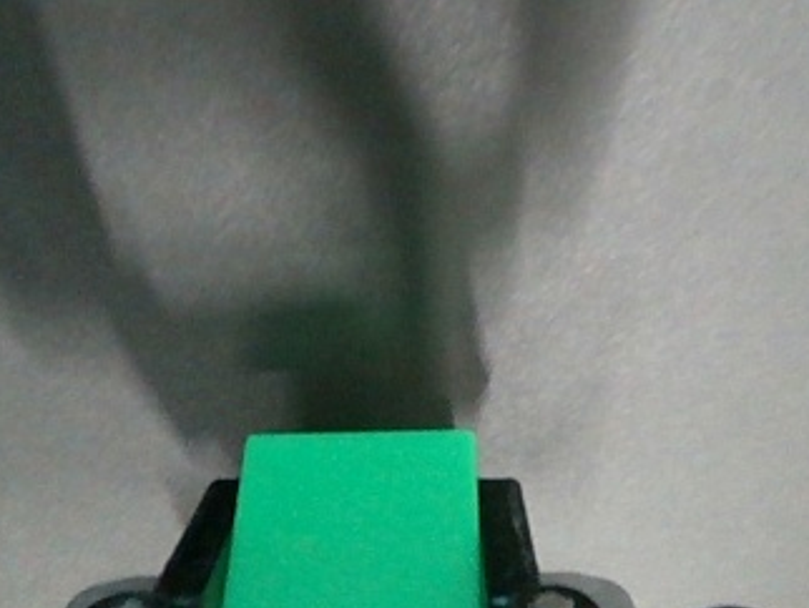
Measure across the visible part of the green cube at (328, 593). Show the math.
Actual size ≈ 3.4 cm
Edge pixels: (225, 596), (484, 590)
Size in pixels = √((484 - 225)² + (596 - 590)²) = 259 px
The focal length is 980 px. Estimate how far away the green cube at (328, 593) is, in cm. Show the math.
Depth = focal length × actual size / size in pixels = 980 × 3.4 / 259 = 12.9 cm
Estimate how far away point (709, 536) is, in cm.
19.4
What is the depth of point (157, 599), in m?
0.121
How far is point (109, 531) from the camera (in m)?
0.175
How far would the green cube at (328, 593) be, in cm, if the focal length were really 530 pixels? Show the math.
Depth = focal length × actual size / size in pixels = 530 × 3.4 / 259 = 7.0 cm
